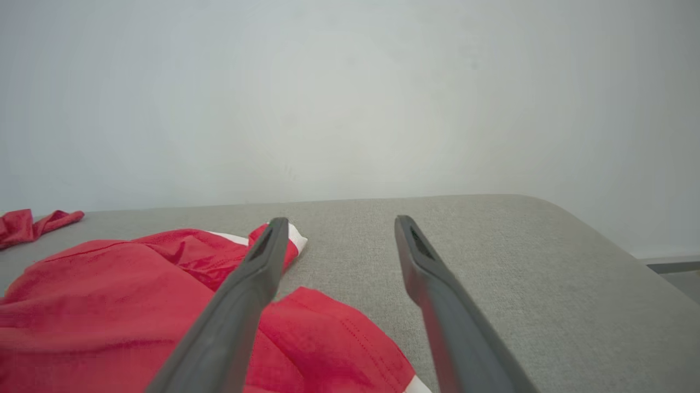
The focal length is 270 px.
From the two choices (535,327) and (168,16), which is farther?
(168,16)

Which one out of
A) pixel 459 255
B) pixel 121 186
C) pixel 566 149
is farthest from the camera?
pixel 121 186

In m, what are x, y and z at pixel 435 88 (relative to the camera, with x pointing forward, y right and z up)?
(0.514, 0.162, 0.249)

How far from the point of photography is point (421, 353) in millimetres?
202

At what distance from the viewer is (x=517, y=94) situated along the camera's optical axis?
0.51 meters

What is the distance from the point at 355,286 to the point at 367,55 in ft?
1.44

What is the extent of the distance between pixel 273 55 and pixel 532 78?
49.5cm

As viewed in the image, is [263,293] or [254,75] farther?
[254,75]

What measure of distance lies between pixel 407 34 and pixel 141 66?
20.67 inches

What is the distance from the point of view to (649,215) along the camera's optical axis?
59.6cm

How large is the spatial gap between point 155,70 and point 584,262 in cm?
77.3

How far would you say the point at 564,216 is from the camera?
0.40 metres

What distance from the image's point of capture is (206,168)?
606mm

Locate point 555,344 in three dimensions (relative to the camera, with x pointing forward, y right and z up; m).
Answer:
(0.203, 0.159, -0.100)

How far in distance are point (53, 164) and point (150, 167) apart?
0.851 feet

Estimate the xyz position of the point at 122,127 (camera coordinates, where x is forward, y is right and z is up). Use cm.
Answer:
(57.1, -50.7, 19.7)

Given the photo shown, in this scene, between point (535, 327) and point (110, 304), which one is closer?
point (110, 304)

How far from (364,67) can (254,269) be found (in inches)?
20.53

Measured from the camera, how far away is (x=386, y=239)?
0.33 meters

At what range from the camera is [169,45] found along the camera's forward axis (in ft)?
1.64

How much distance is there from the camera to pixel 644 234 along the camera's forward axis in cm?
61.8

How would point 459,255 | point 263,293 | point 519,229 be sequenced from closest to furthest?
point 263,293, point 459,255, point 519,229

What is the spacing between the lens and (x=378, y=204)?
0.43 meters
